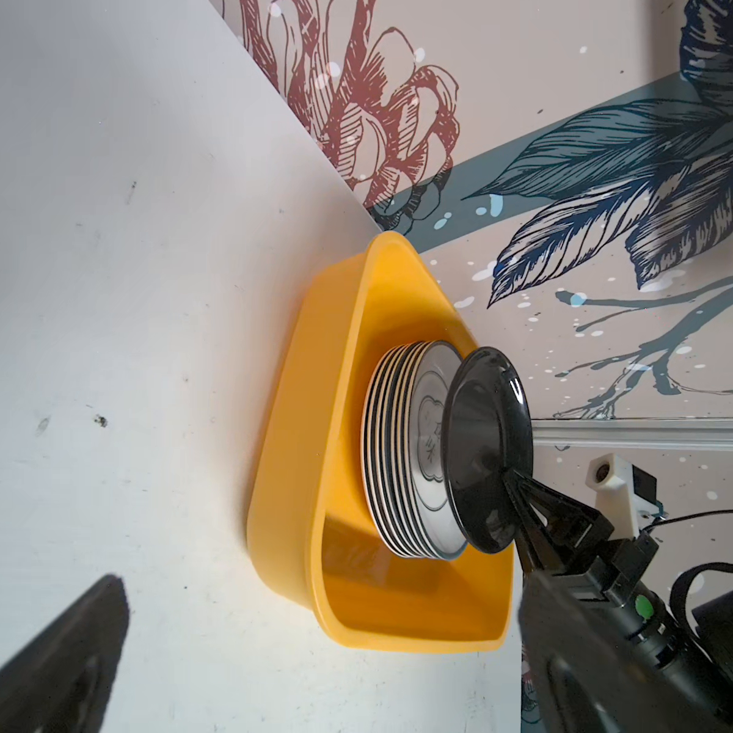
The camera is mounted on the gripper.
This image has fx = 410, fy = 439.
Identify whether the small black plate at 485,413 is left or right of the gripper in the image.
right

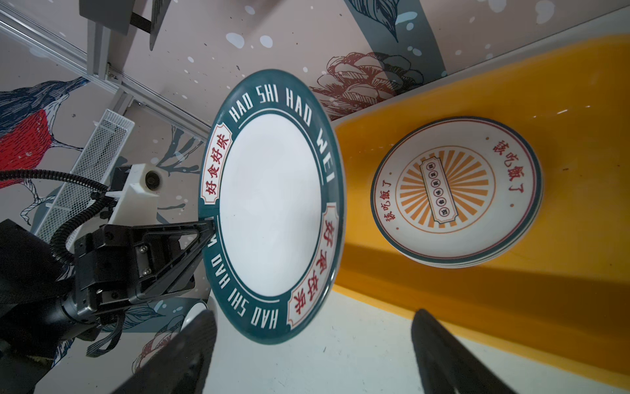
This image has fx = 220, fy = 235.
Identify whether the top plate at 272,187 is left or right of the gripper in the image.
left

